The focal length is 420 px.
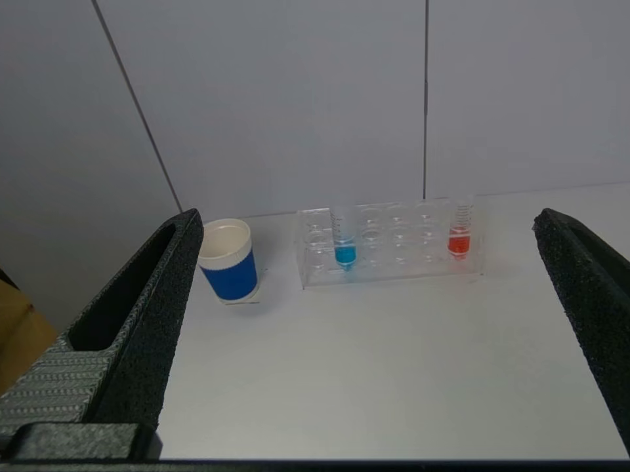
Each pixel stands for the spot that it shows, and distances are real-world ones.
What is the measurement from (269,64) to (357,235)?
257 mm

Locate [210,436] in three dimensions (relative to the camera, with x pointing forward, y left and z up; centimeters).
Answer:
(43.1, 10.5, -20.2)

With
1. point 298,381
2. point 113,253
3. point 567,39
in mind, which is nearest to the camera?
point 298,381

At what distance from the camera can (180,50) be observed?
0.558m

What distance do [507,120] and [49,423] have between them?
65.0 centimetres

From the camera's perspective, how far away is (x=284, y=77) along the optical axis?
0.575 meters

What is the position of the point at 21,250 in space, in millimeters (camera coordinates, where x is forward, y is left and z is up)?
(852, 573, -29)

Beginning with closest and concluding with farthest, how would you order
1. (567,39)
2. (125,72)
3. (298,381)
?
(298,381)
(567,39)
(125,72)

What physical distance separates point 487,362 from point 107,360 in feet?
1.461

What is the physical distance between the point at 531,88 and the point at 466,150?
121mm

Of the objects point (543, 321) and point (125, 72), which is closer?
point (543, 321)

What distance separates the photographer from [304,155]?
0.655m

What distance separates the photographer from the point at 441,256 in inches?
21.97

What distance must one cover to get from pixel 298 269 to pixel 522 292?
29.5 cm

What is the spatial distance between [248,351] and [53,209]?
0.505 m

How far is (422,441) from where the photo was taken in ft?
1.288

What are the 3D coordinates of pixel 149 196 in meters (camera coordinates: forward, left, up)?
(0.737, 0.281, 0.068)

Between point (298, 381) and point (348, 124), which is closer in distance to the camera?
point (298, 381)

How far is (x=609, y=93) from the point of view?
0.563 meters

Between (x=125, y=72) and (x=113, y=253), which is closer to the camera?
(x=125, y=72)

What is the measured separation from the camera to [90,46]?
56.1cm

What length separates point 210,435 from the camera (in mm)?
432

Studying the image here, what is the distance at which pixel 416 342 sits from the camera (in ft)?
1.571
